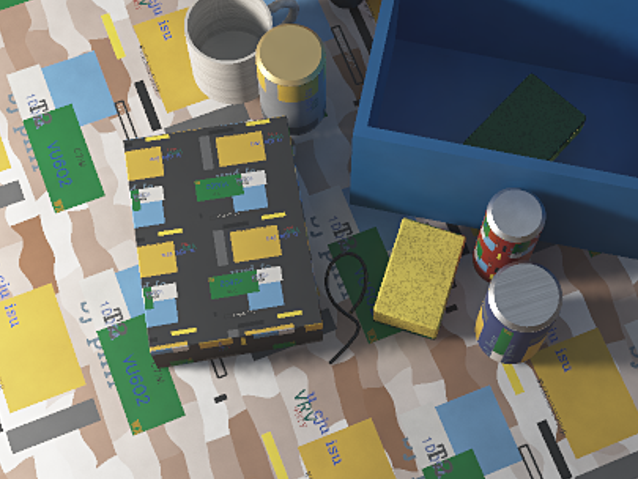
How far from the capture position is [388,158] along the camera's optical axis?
1.225 metres

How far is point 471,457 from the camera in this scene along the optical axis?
126.9 centimetres

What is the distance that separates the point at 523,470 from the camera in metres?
1.264

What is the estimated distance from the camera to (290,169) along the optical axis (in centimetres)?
129.8

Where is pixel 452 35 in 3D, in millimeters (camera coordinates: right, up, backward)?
(136, 208, -1378)

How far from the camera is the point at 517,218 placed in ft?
3.952

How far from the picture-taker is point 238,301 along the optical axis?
125.5 centimetres

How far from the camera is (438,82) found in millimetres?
1394

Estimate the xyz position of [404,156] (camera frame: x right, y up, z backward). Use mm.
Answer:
(76, 74, -1214)

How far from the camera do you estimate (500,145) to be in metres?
1.336

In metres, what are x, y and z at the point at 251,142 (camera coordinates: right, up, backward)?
(-0.065, 0.093, -1.308)

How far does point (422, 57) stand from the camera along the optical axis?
4.605ft
